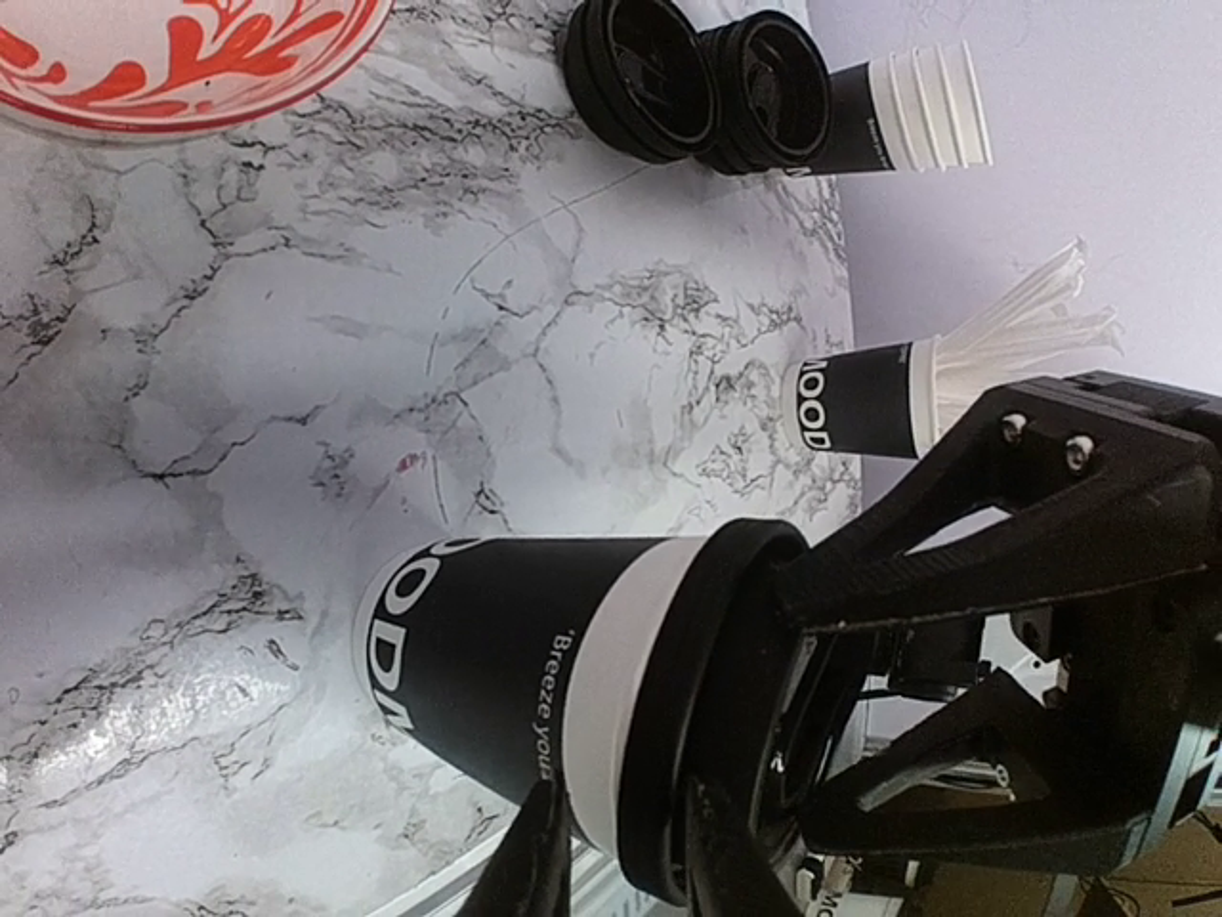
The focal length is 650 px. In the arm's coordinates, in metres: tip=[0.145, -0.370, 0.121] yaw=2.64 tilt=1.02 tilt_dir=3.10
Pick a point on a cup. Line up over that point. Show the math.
Cup: at (905, 109)
Going straight down, the gripper lands at: (292, 661)
Offset right in the picture: about 0.314 m
Offset up in the picture: about 0.268 m
Picture right, in the arm's axes = (cos(yaw), sin(yaw)) = (cos(2.64), sin(2.64)) = (-0.877, 0.481)
Picture up, in the arm's axes = (-sin(yaw), cos(yaw)) = (-0.481, -0.877)
Move = offset right * picture right + offset up * picture up = 0.314 * (-0.877, 0.481) + 0.268 * (-0.481, -0.877) = (-0.404, -0.084) m
New position = tip + move = (0.145, -0.370) + (-0.404, -0.084) = (-0.259, -0.454) m
Length of the move = sqrt((-0.404)^2 + (-0.084)^2) = 0.413 m
Lined up before the move (within 0.02 m)? 0.413 >= 0.02, so no
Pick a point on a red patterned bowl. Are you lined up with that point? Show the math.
Red patterned bowl: at (163, 85)
Going straight down, the gripper lands at: (292, 661)
Offset right in the picture: about -0.046 m
Offset up in the picture: about 0.144 m
Picture right, in the arm's axes = (cos(yaw), sin(yaw)) = (cos(2.64), sin(2.64)) = (-0.877, 0.481)
Picture up, in the arm's axes = (-sin(yaw), cos(yaw)) = (-0.481, -0.877)
Move = offset right * picture right + offset up * picture up = -0.046 * (-0.877, 0.481) + 0.144 * (-0.481, -0.877) = (-0.029, -0.148) m
New position = tip + move = (0.145, -0.370) + (-0.029, -0.148) = (0.116, -0.518) m
Length of the move = sqrt((-0.029)^2 + (-0.148)^2) = 0.151 m
Lined up (within 0.02 m)? 0.151 >= 0.02, so no
